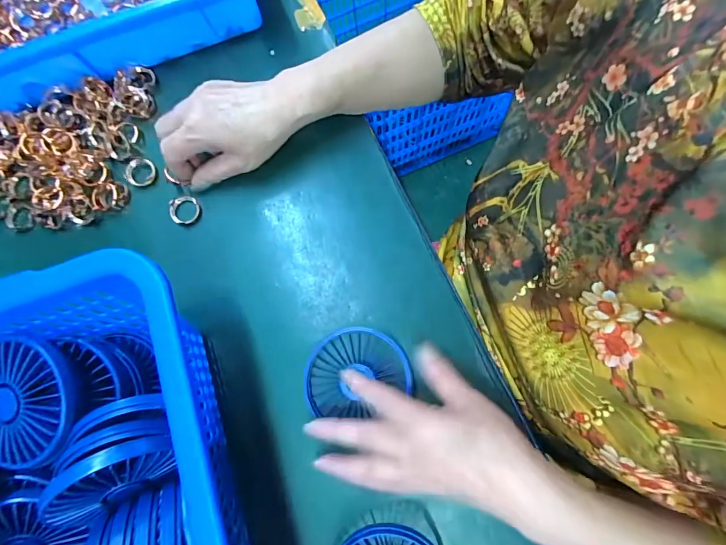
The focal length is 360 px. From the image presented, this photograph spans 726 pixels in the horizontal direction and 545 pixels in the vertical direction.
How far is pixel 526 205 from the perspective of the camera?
230mm

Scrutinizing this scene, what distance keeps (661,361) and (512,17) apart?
0.806ft

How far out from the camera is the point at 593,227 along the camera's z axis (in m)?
0.199

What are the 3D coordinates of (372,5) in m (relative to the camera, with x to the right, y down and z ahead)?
(0.027, -0.753, 1.016)

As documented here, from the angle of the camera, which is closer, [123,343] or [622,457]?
[622,457]

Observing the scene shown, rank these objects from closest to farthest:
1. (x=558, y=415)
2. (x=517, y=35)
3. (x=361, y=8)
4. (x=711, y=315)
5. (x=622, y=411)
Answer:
(x=711, y=315) → (x=622, y=411) → (x=558, y=415) → (x=517, y=35) → (x=361, y=8)

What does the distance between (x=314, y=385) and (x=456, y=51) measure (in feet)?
1.060

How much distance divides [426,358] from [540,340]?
83 millimetres

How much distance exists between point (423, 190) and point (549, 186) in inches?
36.95

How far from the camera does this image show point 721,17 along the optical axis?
0.481ft

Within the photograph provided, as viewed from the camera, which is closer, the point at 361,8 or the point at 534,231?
the point at 534,231

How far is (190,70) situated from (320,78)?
0.172 m

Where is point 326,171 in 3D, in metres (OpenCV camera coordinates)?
(-0.035, -0.096, 0.344)

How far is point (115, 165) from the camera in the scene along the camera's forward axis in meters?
0.357

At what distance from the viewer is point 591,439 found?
8.48 inches

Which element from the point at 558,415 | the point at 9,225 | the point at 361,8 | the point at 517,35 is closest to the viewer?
the point at 558,415

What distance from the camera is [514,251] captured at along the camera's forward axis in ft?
0.820

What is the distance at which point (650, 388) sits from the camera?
0.181 metres

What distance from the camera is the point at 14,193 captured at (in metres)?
0.354

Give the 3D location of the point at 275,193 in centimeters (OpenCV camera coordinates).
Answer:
(-8.3, -7.5, 34.4)

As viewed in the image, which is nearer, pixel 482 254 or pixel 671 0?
pixel 671 0

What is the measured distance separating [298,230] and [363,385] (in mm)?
153

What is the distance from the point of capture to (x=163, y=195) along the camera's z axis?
35.4 cm
